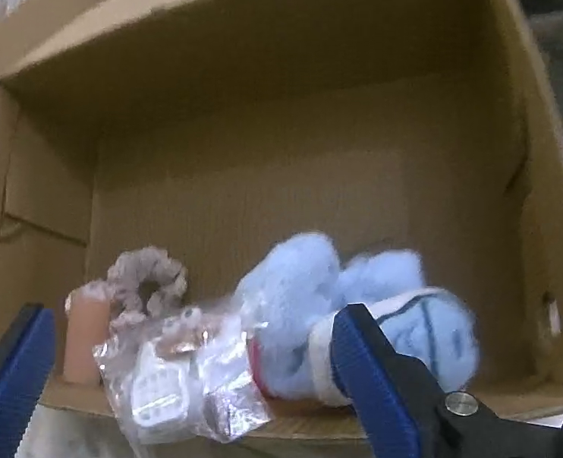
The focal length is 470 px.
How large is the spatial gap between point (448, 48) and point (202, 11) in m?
0.134

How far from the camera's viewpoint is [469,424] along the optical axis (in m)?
0.076

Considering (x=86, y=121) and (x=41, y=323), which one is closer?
(x=41, y=323)

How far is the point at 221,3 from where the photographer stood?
19.7 centimetres

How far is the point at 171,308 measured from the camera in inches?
10.38

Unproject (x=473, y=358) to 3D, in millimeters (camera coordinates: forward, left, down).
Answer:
(153, -70, 46)

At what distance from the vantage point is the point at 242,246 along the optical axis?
0.886ft

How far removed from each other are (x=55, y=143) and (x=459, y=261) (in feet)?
0.854

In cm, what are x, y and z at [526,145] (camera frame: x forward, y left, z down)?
(17.6, -10.5, -3.2)

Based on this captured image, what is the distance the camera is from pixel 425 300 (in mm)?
159

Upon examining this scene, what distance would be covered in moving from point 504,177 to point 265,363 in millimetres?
159

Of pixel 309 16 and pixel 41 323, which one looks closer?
pixel 41 323

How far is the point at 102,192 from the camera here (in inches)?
12.41

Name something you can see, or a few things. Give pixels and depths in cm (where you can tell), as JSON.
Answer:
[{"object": "peach cylinder", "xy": [84, 339]}, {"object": "clear plastic packet", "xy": [178, 371]}, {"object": "open cardboard box", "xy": [535, 121], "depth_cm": 15.5}, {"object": "frilly scrunchie", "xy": [149, 279], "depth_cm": 25.2}]

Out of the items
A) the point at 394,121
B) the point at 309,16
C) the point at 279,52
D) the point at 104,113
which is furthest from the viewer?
the point at 104,113

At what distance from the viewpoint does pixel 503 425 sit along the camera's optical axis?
0.248ft

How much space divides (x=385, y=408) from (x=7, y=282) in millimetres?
230

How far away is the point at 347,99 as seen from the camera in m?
0.272
